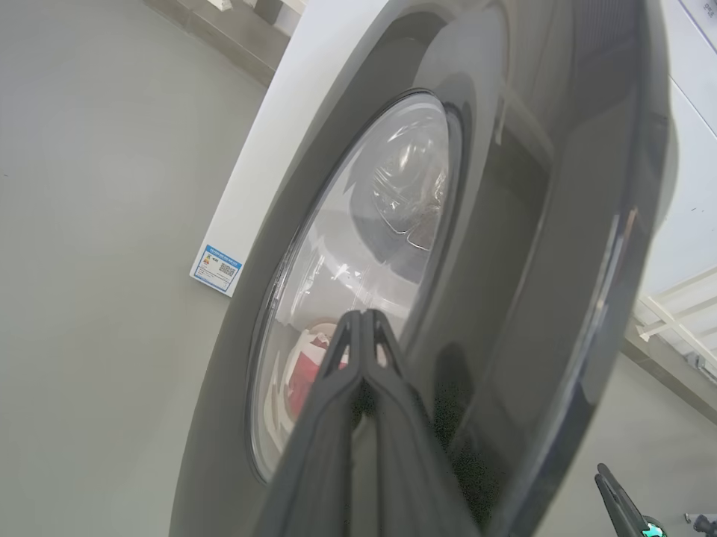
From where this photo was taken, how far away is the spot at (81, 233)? 64.1cm from the camera.
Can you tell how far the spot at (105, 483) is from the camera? About 49.1cm from the camera.
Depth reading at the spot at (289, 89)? Roughly 42.3cm from the viewpoint.
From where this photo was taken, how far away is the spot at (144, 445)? Close to 54.3cm.
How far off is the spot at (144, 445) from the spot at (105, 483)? The distance is about 6.8cm.
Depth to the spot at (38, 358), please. I'd estimate 52.0cm.
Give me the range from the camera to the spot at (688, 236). Its depth is about 45.6cm.
